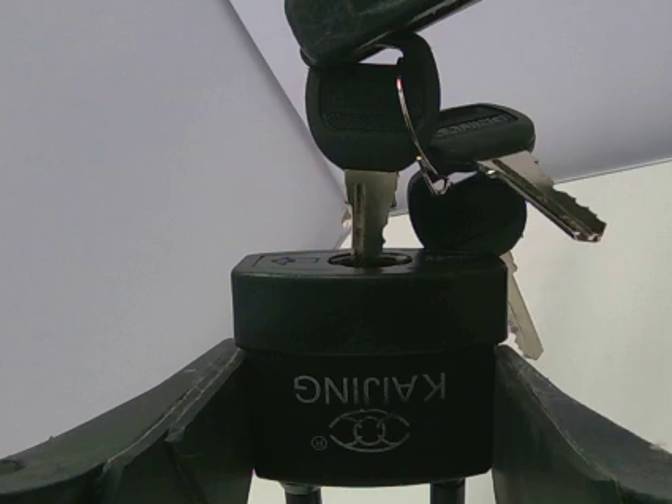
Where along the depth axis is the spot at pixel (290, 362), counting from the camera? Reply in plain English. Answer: Looks like 4.9in.
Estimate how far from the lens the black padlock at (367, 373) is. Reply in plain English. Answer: The depth is 4.7in.
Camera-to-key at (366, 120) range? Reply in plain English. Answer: I'd say 4.8in.
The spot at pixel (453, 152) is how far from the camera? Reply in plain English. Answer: It's 5.1in away.
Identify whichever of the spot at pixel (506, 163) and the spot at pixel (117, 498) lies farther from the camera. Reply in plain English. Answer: My answer is the spot at pixel (506, 163).
